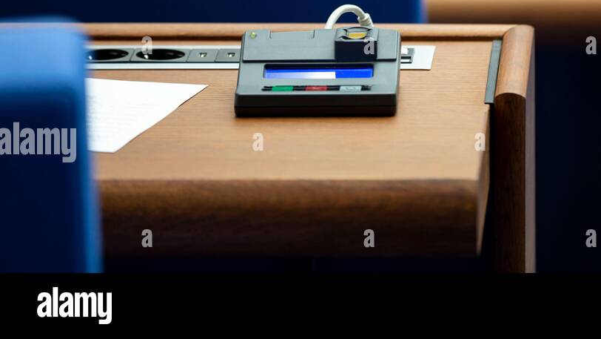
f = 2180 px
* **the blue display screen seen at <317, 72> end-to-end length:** 10cm
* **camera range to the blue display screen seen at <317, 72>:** 205cm
